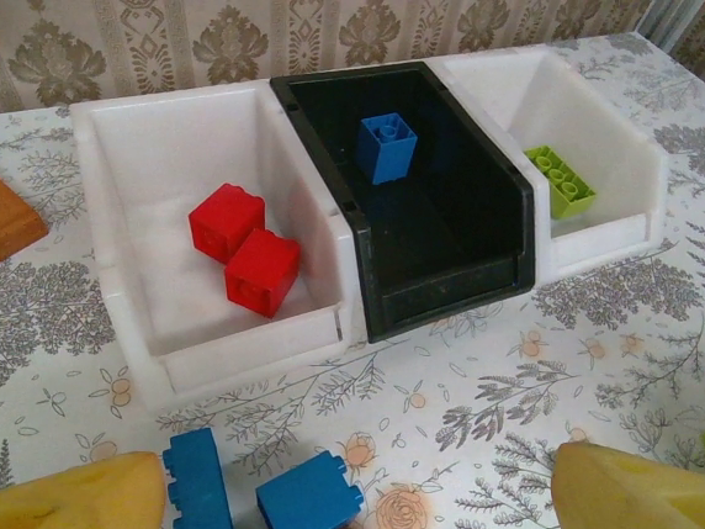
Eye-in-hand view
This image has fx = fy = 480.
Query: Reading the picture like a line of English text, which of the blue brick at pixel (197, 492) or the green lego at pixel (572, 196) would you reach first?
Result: the blue brick
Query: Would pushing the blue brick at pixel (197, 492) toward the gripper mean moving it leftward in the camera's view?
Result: no
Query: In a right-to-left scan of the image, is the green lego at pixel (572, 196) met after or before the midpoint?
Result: before
